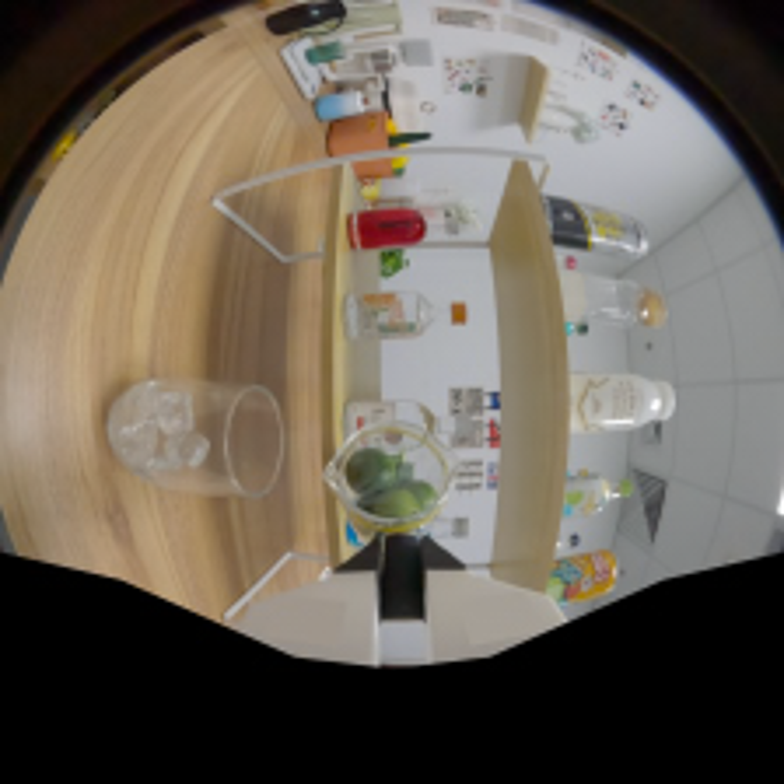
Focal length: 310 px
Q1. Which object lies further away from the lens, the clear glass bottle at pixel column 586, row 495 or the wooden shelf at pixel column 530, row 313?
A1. The wooden shelf.

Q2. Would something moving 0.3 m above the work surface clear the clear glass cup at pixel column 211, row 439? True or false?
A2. True.

